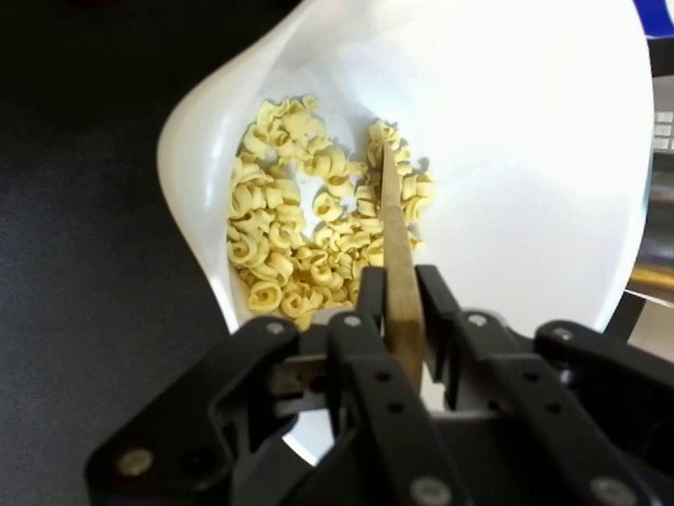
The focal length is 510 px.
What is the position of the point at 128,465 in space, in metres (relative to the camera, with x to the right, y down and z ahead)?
(-0.033, 0.034, 0.080)

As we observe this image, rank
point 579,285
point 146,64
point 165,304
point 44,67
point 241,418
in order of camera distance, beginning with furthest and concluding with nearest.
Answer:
point 579,285
point 165,304
point 146,64
point 44,67
point 241,418

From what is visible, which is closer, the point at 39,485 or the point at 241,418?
the point at 241,418

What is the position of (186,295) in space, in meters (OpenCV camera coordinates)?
(-0.102, 0.029, 0.342)

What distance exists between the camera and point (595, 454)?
0.08 metres

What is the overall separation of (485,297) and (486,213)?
0.06m

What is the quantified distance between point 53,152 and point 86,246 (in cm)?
5.6

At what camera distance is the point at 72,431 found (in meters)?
0.32

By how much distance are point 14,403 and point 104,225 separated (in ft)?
0.38

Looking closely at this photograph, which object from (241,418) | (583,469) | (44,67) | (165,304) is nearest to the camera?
(583,469)

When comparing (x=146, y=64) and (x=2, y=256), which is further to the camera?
(x=146, y=64)

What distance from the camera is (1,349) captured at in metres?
0.28

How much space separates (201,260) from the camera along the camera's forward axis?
0.549 feet

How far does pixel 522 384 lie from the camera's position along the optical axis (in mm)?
99

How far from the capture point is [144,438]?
86mm

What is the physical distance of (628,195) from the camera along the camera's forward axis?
0.34 meters

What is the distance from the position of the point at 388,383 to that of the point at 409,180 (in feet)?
1.01

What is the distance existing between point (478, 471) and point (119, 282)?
0.28 meters

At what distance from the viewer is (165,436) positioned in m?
0.09

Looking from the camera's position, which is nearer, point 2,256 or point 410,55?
point 2,256

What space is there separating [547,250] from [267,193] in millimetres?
200

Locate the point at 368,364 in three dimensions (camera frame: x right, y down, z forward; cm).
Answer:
(0.6, 2.2, 10.3)

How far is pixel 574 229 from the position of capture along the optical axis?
0.36 m
